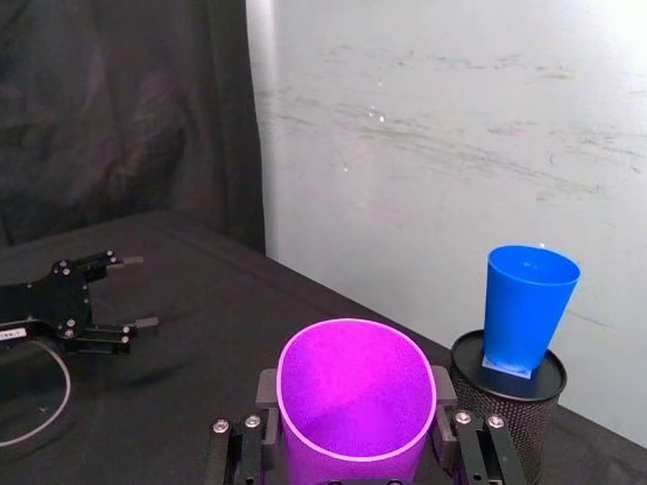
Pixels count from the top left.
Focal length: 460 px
Input: Depth estimate for the spot at 70,102, please. Use cm.
Output: 75 cm
Input: What's the z-distance of the blue cup at 528,304 from the camera (cm)?
Output: 32 cm
Input: Based on this photo, what's the distance between the spot at 344,269 and the blue cup at 528,304 (cm)?
Output: 72 cm
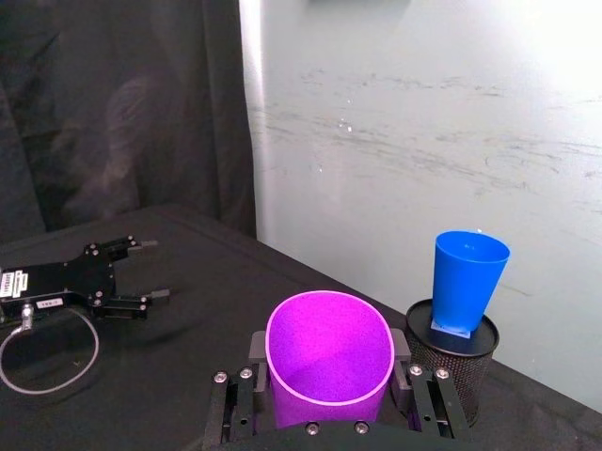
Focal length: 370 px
Input: Depth estimate for the cup at 328,361, please. Use cm.
Output: 17 cm
Input: What's the z-distance of the spot at 223,236 from the camera (cm)?
Output: 74 cm
Input: Based on this photo, what's the distance between the spot at 180,408 and the cup at 328,361 (cm)?
Output: 27 cm
